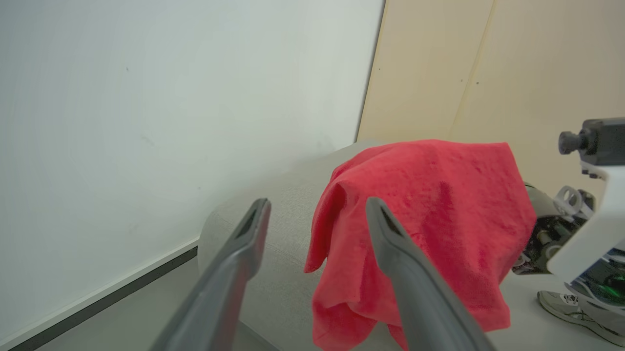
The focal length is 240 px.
Relative to the camera, is the spot at pixel column 391, row 50 nearer than the clothing at column 439, row 219? Answer: no
What's the depth of the shoe at column 572, row 307 in this frame (cm)? Round it. Answer: About 76 centimeters.
Find the depth of the spot at pixel column 253, row 303. (Unit: cm) Round it. Answer: I'd say 45 centimeters.
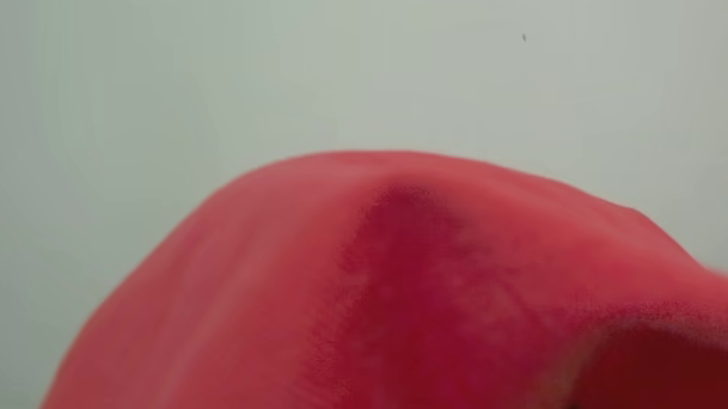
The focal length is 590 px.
Relative to the camera, is the spot at pixel column 722, row 164 nearer than the spot at pixel column 59, row 331? Answer: yes
What's the depth of the spot at pixel column 459, row 139 in this frame (cm)? Round it. Answer: About 71 centimeters.
Find the depth of the spot at pixel column 14, row 206. (Unit: cm) Round it. Answer: I'd say 88 centimeters.
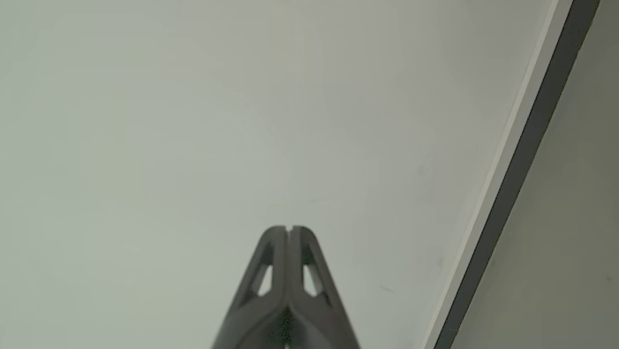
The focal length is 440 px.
Relative to the camera, is the spot at pixel column 430, row 254 nearer than the spot at pixel column 64, row 26? Answer: no
What's the depth of the spot at pixel column 101, row 46 in this frame (cm)? Round it. Answer: About 62 centimeters.
Find the depth of the spot at pixel column 74, row 15. (Unit: cm) Round it. Answer: I'd say 59 centimeters.
